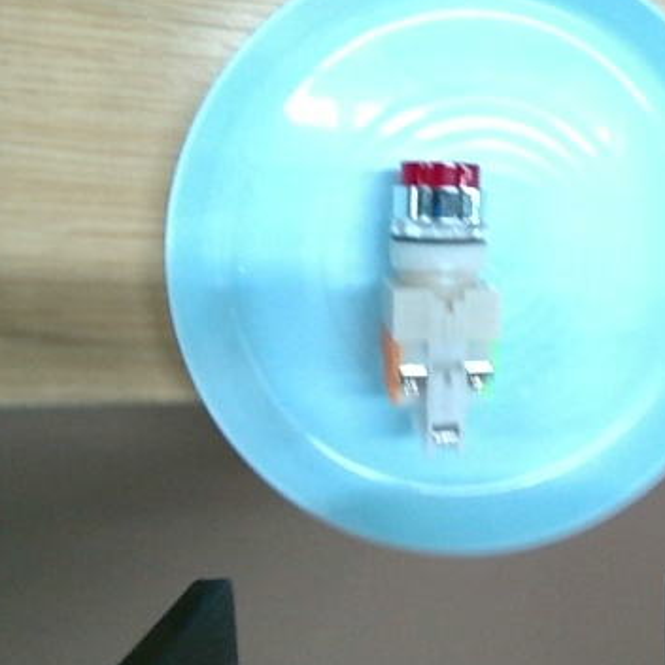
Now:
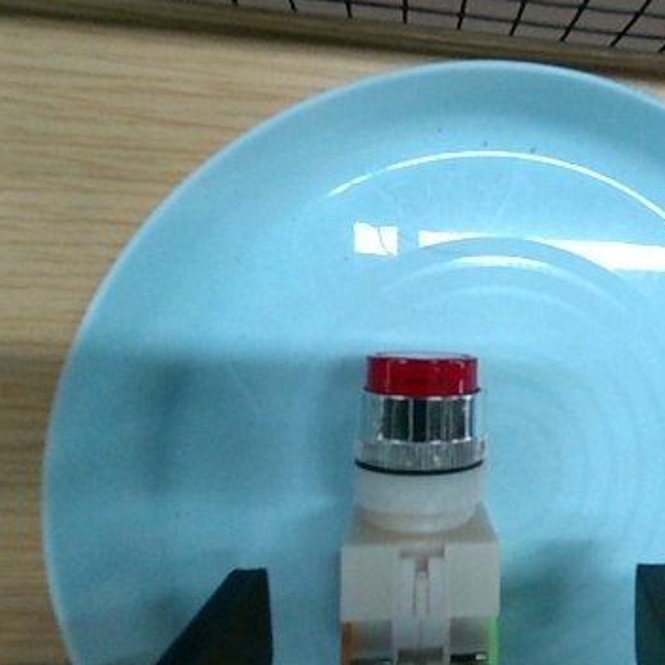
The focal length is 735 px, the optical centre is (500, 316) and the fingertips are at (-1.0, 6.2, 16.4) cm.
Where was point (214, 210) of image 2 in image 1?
[278, 51]
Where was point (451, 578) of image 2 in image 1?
[468, 313]
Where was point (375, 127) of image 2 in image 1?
out of view
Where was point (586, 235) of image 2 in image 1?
[555, 82]
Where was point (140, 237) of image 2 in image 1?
[228, 71]
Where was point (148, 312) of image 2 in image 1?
[231, 129]
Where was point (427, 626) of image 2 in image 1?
[452, 345]
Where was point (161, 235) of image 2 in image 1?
[241, 70]
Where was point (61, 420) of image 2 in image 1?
[177, 209]
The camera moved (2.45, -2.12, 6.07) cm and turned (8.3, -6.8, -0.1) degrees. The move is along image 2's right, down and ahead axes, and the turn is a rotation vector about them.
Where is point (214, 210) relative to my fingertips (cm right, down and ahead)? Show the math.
Same point in image 1: (278, 51)
Lens distortion: small
Corrected for the turn = (278, 51) rotated by (-8.3, 6.8, 0.1) degrees = (378, 171)
Shift in x = 378 − 214 = 164 px
Pixels from centre = 378 − 500 = -122 px
Depth = (focal length × move right − pixels from centre × move ahead) / shift = (735 × 2.45 − (-122) × 6.07) / 164 = (1800.75 − (-740.54)) / 164 = 2541.29 / 164 = 15.5 cm
Right of the camera = (x − centre x) × depth / focal length = (214 − 500) × 15.5 / 735 = -6.0 cm
Down from the camera = (y − centre y) × depth / focal length = (210 − 316) × 15.5 / 735 = -2.2 cm
From the fingertips = (right, down, depth) − fingertips = (-6.0, -2.2, 15.5) − (-1.0, 6.2, 16.4) = (-5.0, -8.4, -0.9) cm
Between the fingers? no
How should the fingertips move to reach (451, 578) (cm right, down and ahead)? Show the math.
Same point in image 1: (468, 313)
Lens distortion: small
Corrected for the turn = (468, 313) rotated by (-8.3, 6.8, 0.1) degrees = (556, 420)
Shift in y = 420 − 578 = -158 px
Pixels from centre = 420 − 316 = 104 px
Depth = (focal length × move down − pixels from centre × move ahead) / shift = (735 × (-2.12) − 104 × 6.07) / (-158) = (-1558.2 − 631.28) / (-158) = -2189.48 / (-158) = 13.9 cm
Right of the camera = (x − centre x) × depth / focal length = (451 − 500) × 13.9 / 735 = -0.9 cm
Down from the camera = (y − centre y) × depth / focal length = (578 − 316) × 13.9 / 735 = 5.0 cm
From the fingertips = (right, down, depth) − fingertips = (-0.9, 5.0, 13.9) − (-1.0, 6.2, 16.4) = (0.1, -1.2, -2.5) cm
Between the fingers? maybe
